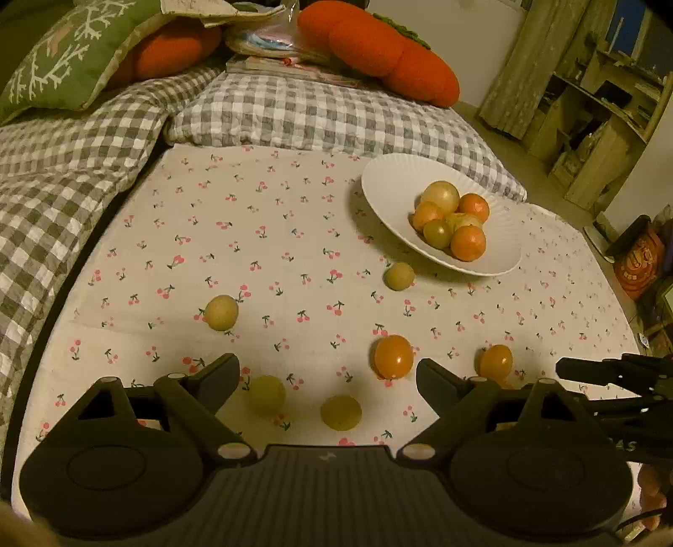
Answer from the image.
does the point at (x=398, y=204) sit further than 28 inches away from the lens No.
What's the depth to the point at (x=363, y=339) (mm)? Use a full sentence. The point at (x=363, y=339) is at a depth of 265 millimetres.
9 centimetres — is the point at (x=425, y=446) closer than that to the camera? Yes.
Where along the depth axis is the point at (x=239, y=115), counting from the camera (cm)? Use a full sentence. From where the picture was taken, the point at (x=239, y=115) is about 38.2 centimetres away.
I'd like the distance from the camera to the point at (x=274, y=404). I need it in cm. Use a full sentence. The point at (x=274, y=404) appears at a camera distance of 20.4 centimetres.
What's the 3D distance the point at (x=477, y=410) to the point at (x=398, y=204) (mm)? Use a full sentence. Measured point to point, the point at (x=477, y=410) and the point at (x=398, y=204) are 317 millimetres apart.
